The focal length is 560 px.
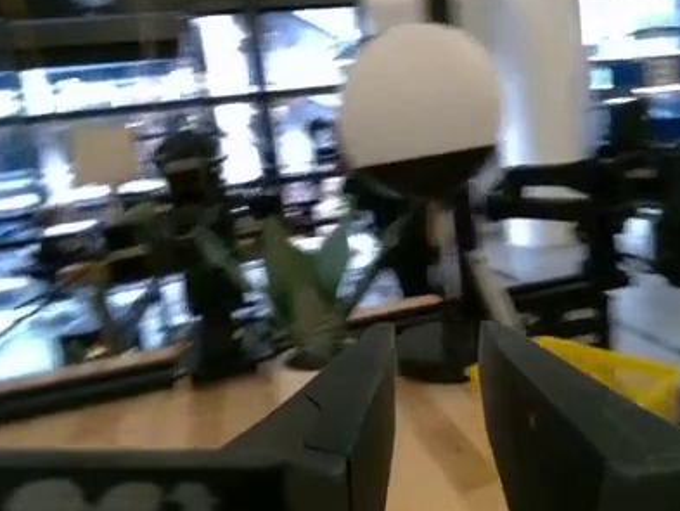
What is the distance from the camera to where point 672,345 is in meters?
2.52

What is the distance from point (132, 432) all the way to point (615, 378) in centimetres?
51.2

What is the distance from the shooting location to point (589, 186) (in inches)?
32.69

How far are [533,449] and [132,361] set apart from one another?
2.785ft

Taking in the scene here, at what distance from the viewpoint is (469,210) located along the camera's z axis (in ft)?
2.44

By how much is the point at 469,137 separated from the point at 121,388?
1.769 feet

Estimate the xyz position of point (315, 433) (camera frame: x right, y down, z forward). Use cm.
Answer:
(-0.3, 2.0, 6.4)

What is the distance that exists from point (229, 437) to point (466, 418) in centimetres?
24.4

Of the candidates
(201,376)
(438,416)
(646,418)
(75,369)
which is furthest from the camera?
(75,369)

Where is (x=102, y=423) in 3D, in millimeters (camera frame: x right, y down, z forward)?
(-274, 195, 679)

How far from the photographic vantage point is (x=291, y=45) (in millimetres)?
4076

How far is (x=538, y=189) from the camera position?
0.97 m

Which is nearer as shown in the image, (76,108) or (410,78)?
(410,78)

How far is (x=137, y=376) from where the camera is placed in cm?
76.9

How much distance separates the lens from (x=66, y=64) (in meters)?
3.97

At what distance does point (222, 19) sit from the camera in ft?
13.24

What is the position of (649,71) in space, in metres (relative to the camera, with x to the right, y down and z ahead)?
(2.326, -1.379, 3.979)

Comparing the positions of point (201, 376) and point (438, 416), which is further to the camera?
point (201, 376)

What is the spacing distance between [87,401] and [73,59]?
3.87 meters

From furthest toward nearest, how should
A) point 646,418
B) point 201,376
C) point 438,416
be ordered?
point 201,376, point 438,416, point 646,418

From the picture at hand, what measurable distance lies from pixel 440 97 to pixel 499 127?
76 mm

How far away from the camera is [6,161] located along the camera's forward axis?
395.5 cm

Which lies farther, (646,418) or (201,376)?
(201,376)
